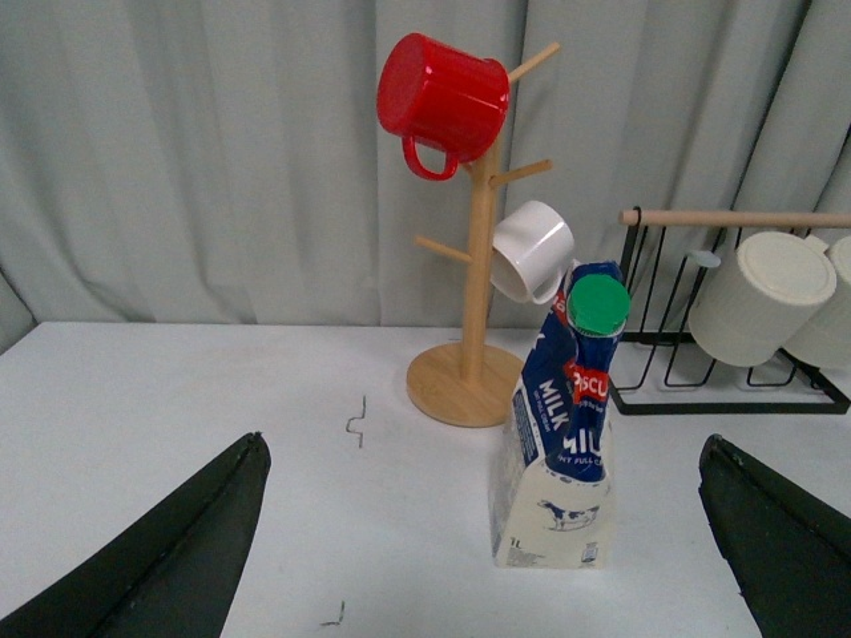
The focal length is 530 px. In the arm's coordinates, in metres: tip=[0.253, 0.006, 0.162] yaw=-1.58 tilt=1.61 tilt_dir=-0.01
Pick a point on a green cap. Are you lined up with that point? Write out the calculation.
Green cap: at (599, 305)
Where the gripper would land, going straight down: below the image
Gap right in the image ≈ 0.081 m
Gap up in the image ≈ 0.163 m
Image right, in the arm's axes = (cos(yaw), sin(yaw)) = (cos(-1.58), sin(-1.58)) = (-0.009, -1.000)
Image up, in the arm's axes = (-sin(yaw), cos(yaw)) = (1.000, -0.009)
Move = gap right × image right + gap up × image up = 0.081 × (-0.009, -1.000) + 0.163 × (1.000, -0.009) = (0.162, -0.082) m
Target = tip + move = (0.253, 0.006) + (0.162, -0.082) = (0.415, -0.076) m
Distance to move = √(0.162² + (-0.082)²) = 0.182 m
Lined up (within 0.02 m)? 0.182 ≥ 0.02, so no
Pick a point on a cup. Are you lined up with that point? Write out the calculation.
Cup: at (533, 239)
Where the gripper would land, going straight down: below the image
Gap right in the image ≈ 0.087 m
Gap up in the image ≈ 0.359 m
Image right, in the arm's axes = (cos(yaw), sin(yaw)) = (cos(-1.58), sin(-1.58)) = (-0.009, -1.000)
Image up, in the arm's axes = (-sin(yaw), cos(yaw)) = (1.000, -0.009)
Move = gap right × image right + gap up × image up = 0.087 × (-0.009, -1.000) + 0.359 × (1.000, -0.009) = (0.358, -0.090) m
Target = tip + move = (0.253, 0.006) + (0.358, -0.090) = (0.611, -0.084) m
Distance to move = √(0.358² + (-0.090)²) = 0.369 m
Lined up (within 0.02 m)? 0.369 ≥ 0.02, so no
